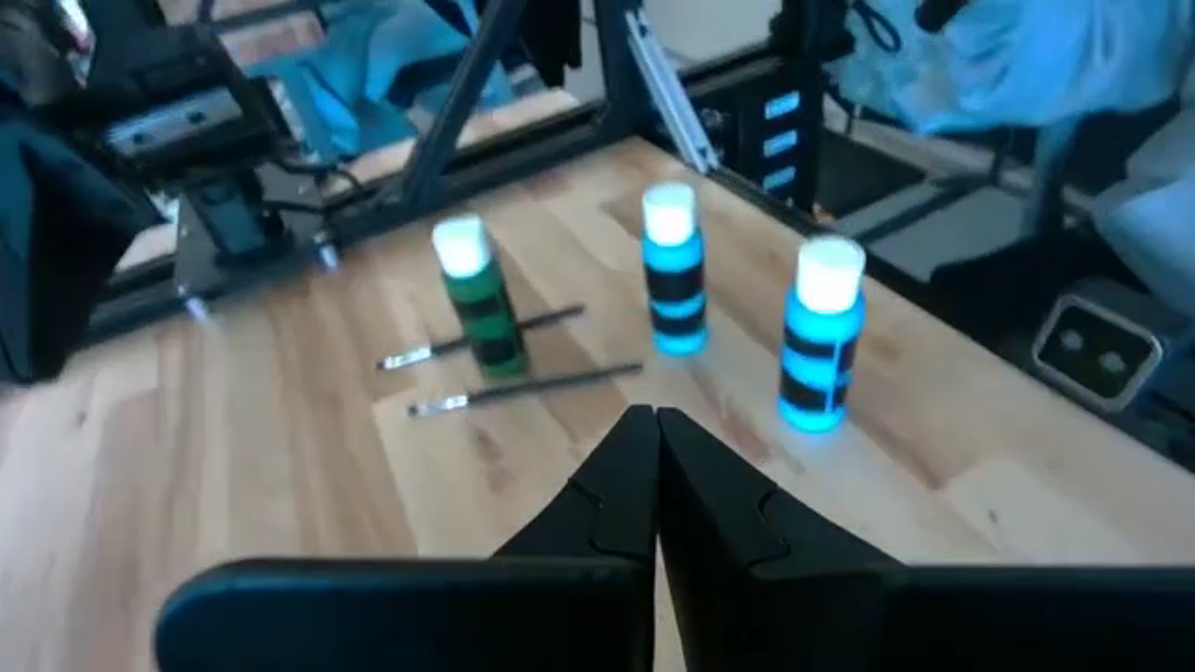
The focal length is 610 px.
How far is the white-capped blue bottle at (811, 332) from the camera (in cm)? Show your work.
Real size: about 3.2 cm
Edges: (784, 329), (858, 338)
Size in the image = sqrt((858 - 784)^2 + (338 - 329)^2) = 75 px
Distance = focal length * real size / size in the image = 610 * 3.2 / 75 = 26.0 cm
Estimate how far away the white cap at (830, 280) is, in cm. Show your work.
Real size: about 3.3 cm
Edges: (830, 236), (830, 312)
Size in the image = 312 - 236 = 76 px
Distance = focal length * real size / size in the image = 610 * 3.3 / 76 = 26.5 cm
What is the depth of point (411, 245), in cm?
50.8
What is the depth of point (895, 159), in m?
2.143
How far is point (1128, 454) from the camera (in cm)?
27.3
